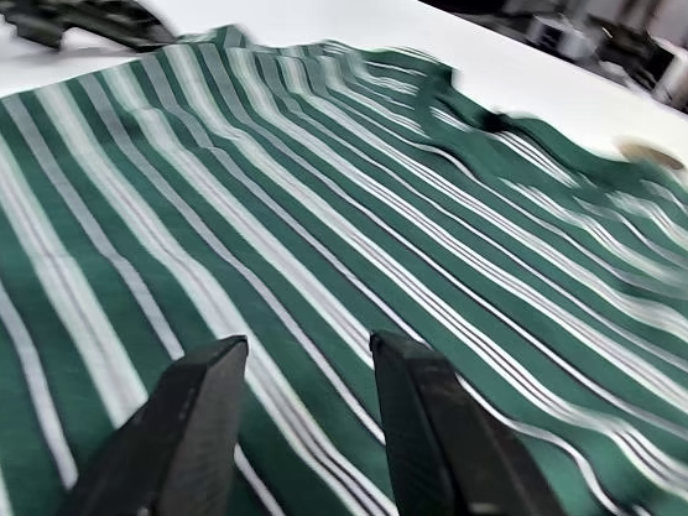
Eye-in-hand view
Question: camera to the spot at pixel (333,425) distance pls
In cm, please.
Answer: Roughly 11.8 cm.

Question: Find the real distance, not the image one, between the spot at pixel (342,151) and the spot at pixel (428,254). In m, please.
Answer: Roughly 0.098 m in a straight line.

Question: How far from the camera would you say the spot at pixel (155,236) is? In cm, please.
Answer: 16.6 cm from the camera.

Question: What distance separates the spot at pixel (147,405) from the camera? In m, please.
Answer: Estimated at 0.062 m.

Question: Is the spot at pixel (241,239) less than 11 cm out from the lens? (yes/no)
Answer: no

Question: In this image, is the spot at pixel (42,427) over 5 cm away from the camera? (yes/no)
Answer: yes

